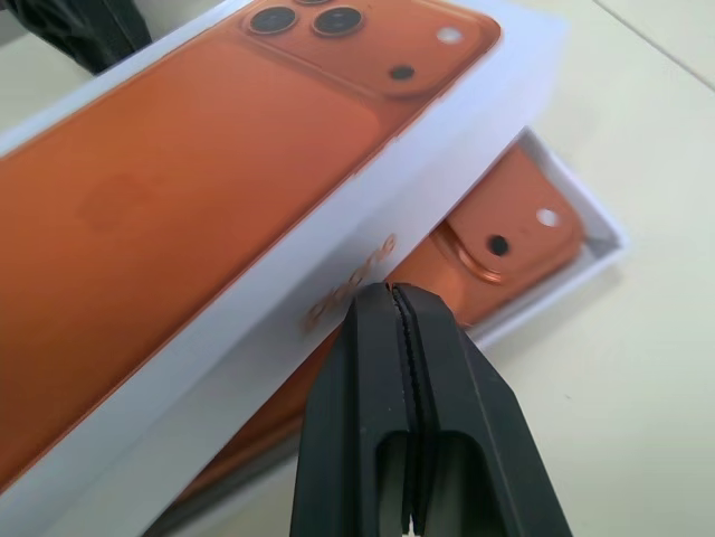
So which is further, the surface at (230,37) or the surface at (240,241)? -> the surface at (230,37)
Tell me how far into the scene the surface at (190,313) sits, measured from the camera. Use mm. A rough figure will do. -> 75 millimetres
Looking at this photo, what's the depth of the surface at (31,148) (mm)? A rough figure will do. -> 102 millimetres
